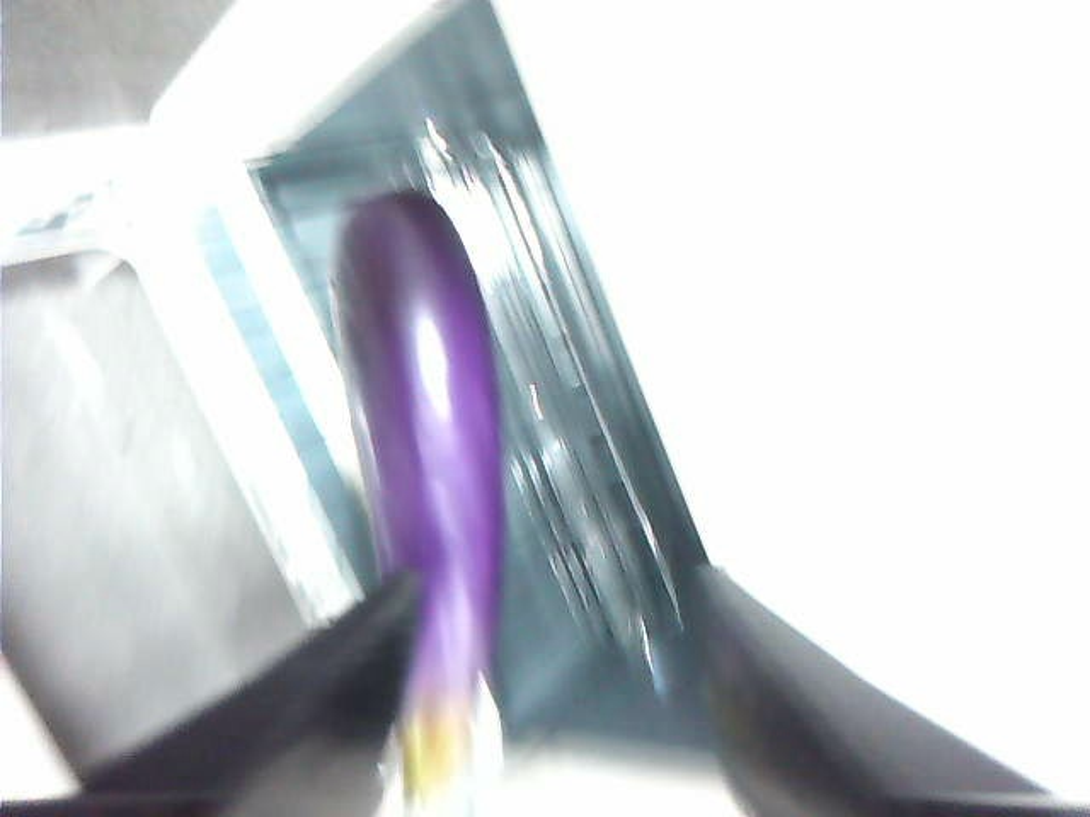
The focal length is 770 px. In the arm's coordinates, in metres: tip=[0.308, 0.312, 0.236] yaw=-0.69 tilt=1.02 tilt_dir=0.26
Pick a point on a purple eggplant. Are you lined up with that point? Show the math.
Purple eggplant: at (418, 365)
Going straight down, the gripper lands at: (130, 659)
Offset right in the image ≈ -0.002 m
Offset up in the image ≈ 0.056 m
Image right, in the arm's axes = (cos(yaw), sin(yaw)) = (cos(-0.69), sin(-0.69)) = (0.771, -0.637)
Image up, in the arm's axes = (-sin(yaw), cos(yaw)) = (0.637, 0.771)
Move = offset right × image right + offset up × image up = -0.002 × (0.771, -0.637) + 0.056 × (0.637, 0.771) = (0.034, 0.044) m
Goal = tip + move = (0.308, 0.312) + (0.034, 0.044) = (0.342, 0.356) m
Distance to move = √(0.034² + 0.044²) = 0.056 m
Lined up (within 0.02 m)? 0.056 ≥ 0.02, so no
